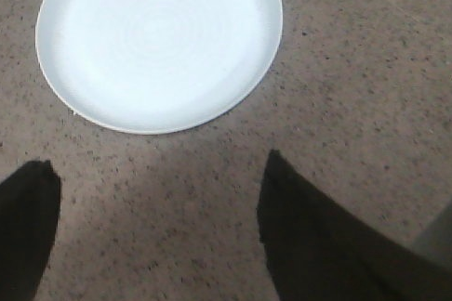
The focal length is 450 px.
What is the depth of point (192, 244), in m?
0.29
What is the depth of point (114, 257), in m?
0.29
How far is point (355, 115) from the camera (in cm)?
30.8
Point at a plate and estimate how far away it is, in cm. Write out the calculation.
Position in the image: (157, 30)
Edges: (36, 28), (281, 28)
Span in pixels = 281 − 36 = 245 px
Actual span ≈ 18.2 cm
Depth = focal length × actual span / span in pixels = 450 × 18.2 / 245 = 33.4 cm
